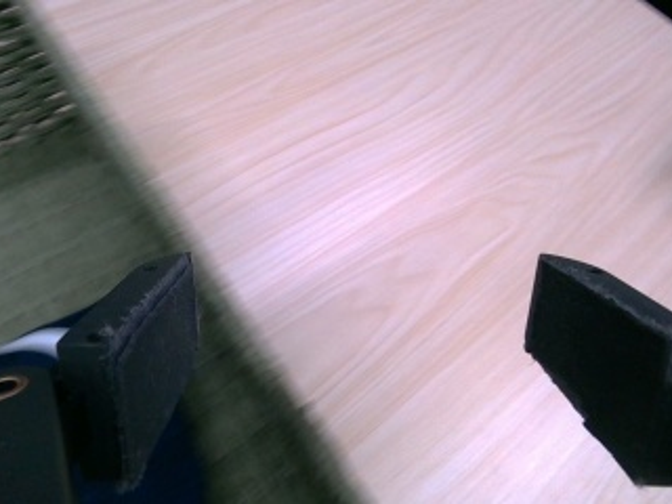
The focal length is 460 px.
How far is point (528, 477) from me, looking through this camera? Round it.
26 cm.
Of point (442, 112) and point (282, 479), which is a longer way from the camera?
Point (442, 112).
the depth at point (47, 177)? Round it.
28 cm.
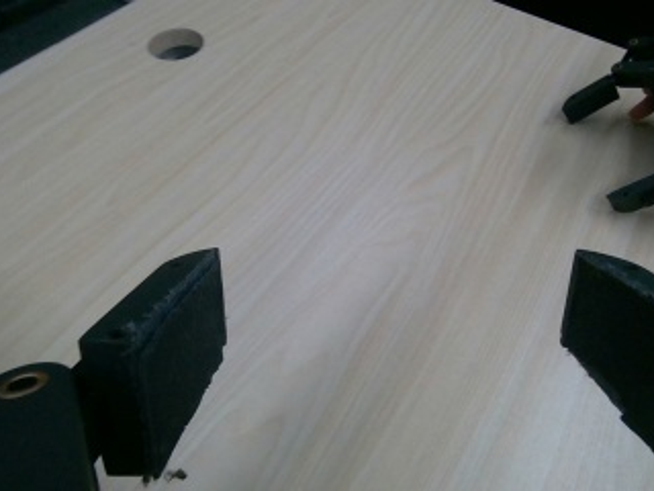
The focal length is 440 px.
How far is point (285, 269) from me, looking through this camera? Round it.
28 cm.
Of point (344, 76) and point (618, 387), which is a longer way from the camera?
Point (344, 76).
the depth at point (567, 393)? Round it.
24 cm.
